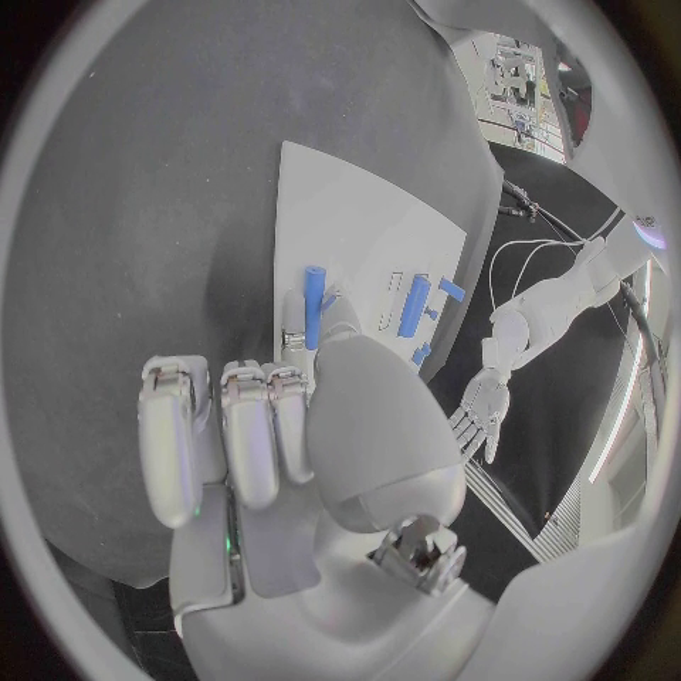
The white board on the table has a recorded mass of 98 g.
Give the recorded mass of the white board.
98 g
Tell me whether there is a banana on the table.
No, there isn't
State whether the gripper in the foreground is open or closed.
Closed on a blue cylinder
What depth does the camera see the small blue peg near (312, 302) at? Give it in centimetres. Tell me briefly.
Approximately 13cm.
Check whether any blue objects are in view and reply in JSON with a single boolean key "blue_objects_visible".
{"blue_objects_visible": true}
Answer this for the image: the point at (365, 135) closer to the camera than the point at (400, 278)?
yes
